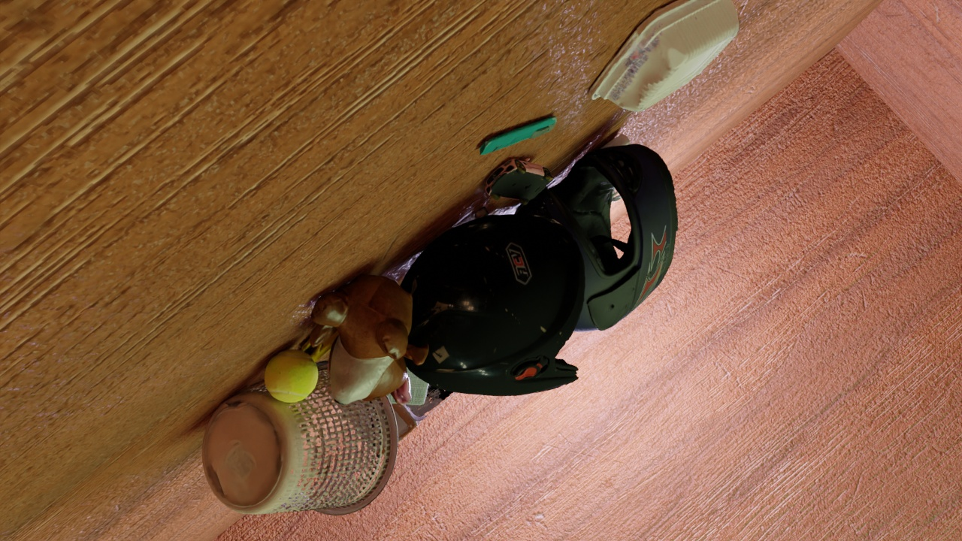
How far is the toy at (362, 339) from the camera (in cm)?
83.2
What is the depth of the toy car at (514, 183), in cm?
86.2
